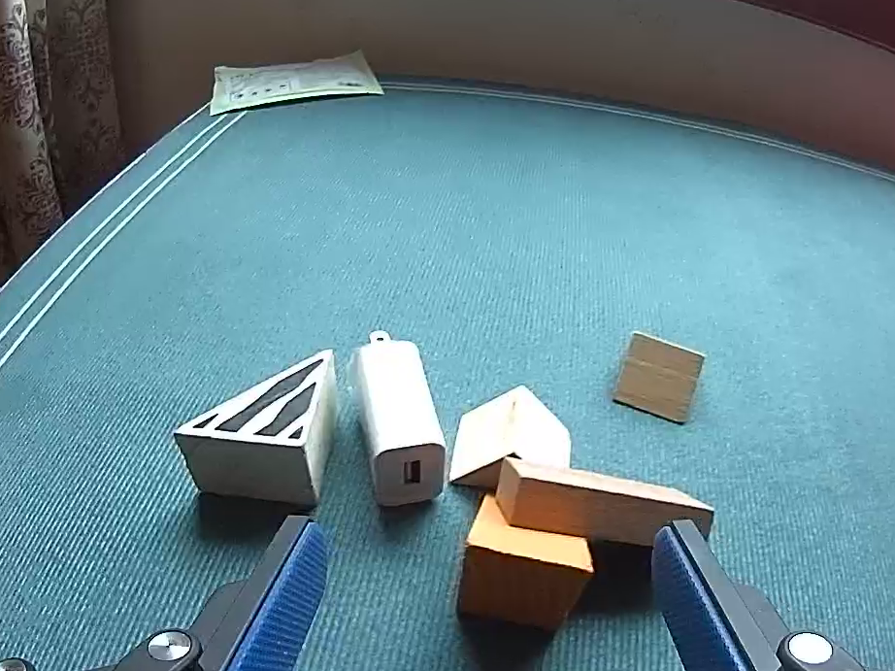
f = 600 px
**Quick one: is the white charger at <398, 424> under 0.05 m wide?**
Yes.

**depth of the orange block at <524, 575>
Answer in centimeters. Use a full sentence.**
From where the picture was taken, the orange block at <524, 575> is about 13.4 cm away.

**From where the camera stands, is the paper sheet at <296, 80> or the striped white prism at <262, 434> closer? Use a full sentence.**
From the camera's viewpoint, the closer of the paper sheet at <296, 80> and the striped white prism at <262, 434> is the striped white prism.

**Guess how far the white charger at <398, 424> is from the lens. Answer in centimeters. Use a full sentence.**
From the lens, the white charger at <398, 424> is about 16.7 cm away.

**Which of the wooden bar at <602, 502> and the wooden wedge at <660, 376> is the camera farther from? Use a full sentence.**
Out of the wooden bar at <602, 502> and the wooden wedge at <660, 376>, the one further from the camera is the wooden wedge.

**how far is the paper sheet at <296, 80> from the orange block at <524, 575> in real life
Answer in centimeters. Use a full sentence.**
The distance of the orange block at <524, 575> from the paper sheet at <296, 80> is about 47.4 cm.

